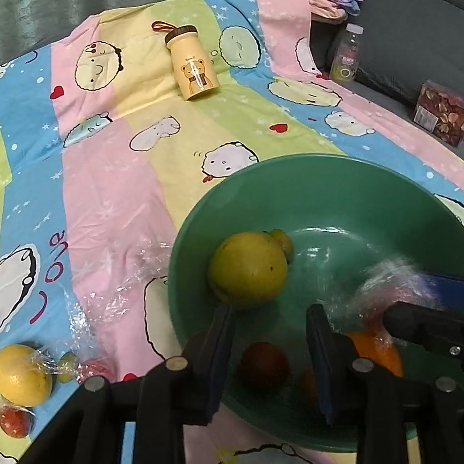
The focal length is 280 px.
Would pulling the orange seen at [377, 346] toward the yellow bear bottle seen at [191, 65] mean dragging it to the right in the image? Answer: no
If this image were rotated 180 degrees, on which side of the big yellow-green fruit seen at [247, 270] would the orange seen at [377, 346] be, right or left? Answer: left
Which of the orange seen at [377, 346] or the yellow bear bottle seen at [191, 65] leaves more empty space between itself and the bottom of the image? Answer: the yellow bear bottle
